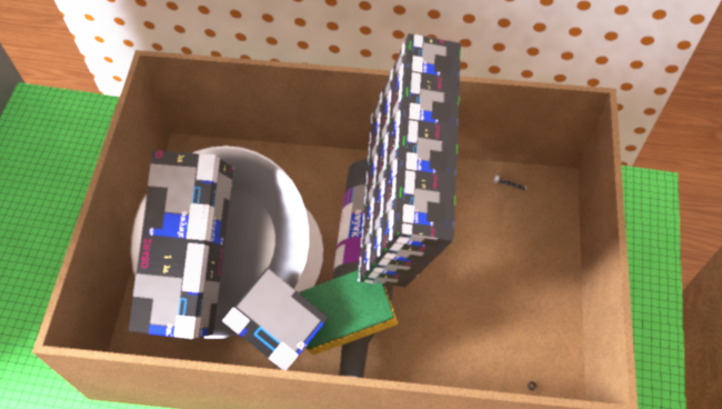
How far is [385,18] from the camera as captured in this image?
115.9 cm

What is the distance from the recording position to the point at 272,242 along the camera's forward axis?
0.886 m

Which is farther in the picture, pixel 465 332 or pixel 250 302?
pixel 465 332

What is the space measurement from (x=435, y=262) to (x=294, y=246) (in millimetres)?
214

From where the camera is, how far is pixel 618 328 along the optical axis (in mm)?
783

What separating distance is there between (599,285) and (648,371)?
13.4cm

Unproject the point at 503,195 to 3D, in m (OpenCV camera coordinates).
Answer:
(0.197, -0.013, 1.036)

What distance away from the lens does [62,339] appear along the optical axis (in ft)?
2.643

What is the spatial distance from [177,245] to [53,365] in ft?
0.578

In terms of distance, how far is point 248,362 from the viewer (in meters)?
0.921

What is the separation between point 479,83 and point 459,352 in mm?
332

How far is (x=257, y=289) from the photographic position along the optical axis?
0.814 meters

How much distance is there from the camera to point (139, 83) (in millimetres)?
961

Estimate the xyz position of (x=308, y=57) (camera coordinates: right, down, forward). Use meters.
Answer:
(-0.088, -0.247, 1.270)

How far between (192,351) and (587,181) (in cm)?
55.3

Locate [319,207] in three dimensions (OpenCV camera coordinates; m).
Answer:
(-0.057, 0.004, 1.031)

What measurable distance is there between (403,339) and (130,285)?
0.360 m

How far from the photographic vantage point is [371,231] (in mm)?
811

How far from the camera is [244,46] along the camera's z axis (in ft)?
4.182
